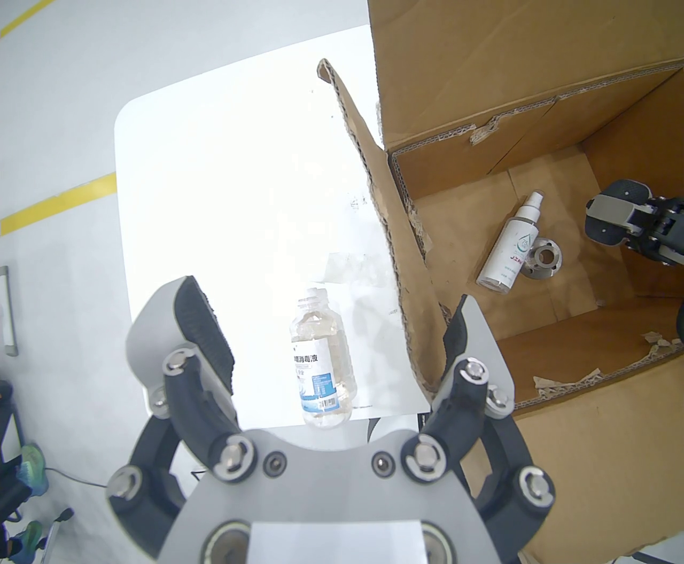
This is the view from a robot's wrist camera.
- How far off is the spot at (210,275) from the spot at (65,385)? Report lengths in centimetres. A rough figure will do. Spell it out.
- one hundred forty-three centimetres
- What's the depth to the spot at (65,385)? Report lengths in centimetres. A rough figure will do. Spell it out.
- one hundred fourteen centimetres
- Distance between the spot at (423,214) and the spot at (435,249) please
Report lengths in centimetres. A rough figure will do. Spell it out.
- five centimetres
